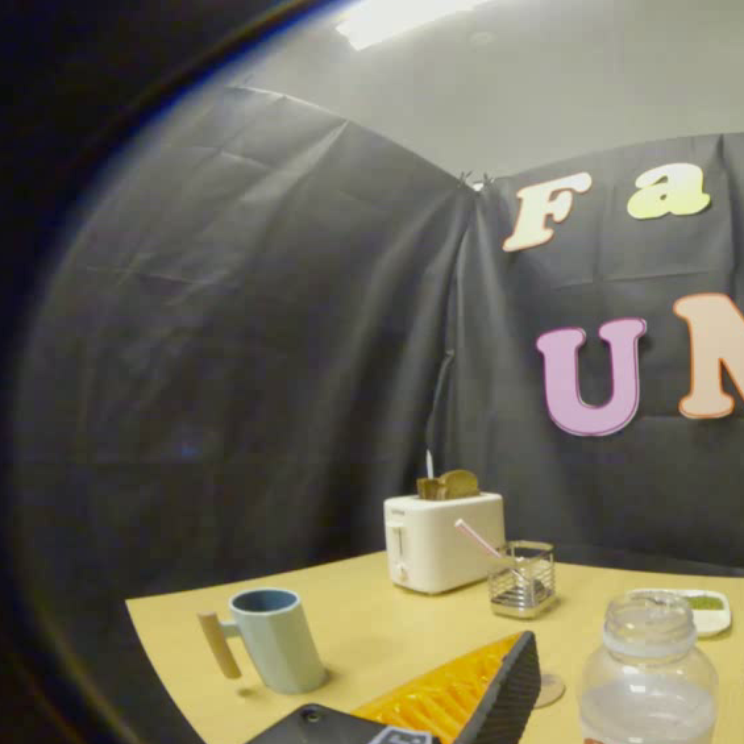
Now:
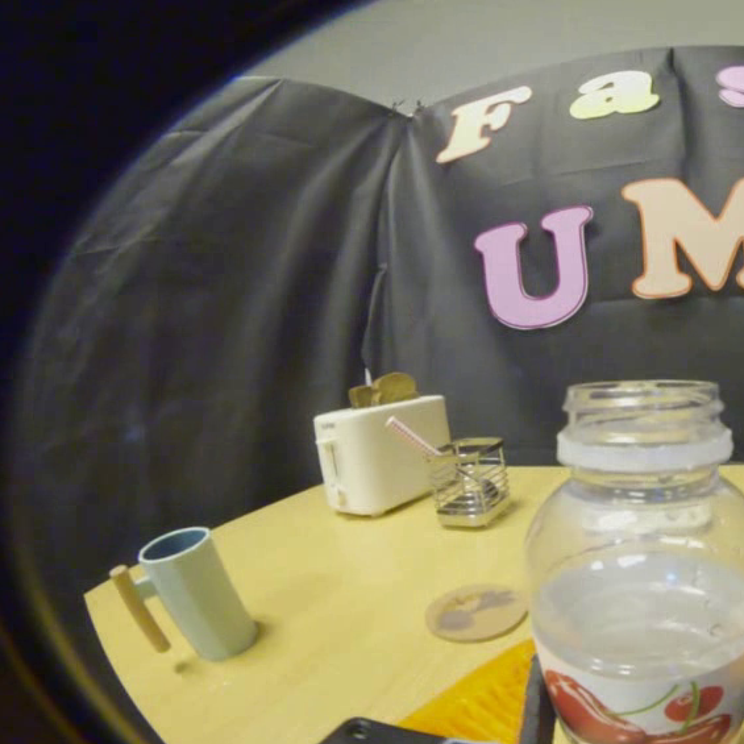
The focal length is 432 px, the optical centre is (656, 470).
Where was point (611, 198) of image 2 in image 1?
[663, 311]
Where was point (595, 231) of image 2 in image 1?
[648, 344]
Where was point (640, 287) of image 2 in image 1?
[686, 407]
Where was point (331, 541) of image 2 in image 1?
[392, 611]
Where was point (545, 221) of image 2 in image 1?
[603, 330]
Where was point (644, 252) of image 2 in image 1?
[692, 370]
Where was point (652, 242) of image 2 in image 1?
[699, 361]
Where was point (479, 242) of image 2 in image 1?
[541, 343]
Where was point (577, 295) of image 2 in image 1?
[629, 408]
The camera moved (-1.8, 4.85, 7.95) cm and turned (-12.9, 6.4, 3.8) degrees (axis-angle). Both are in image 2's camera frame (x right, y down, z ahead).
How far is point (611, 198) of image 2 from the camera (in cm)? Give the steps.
Match in image 1: (663, 311)
Lens distortion: too large to triangulate
Estimated depth ≈ 75.6 cm
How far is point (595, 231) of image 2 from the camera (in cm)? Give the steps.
Match in image 1: (648, 344)
Lens distortion: too large to triangulate
Estimated depth ≈ 78.9 cm
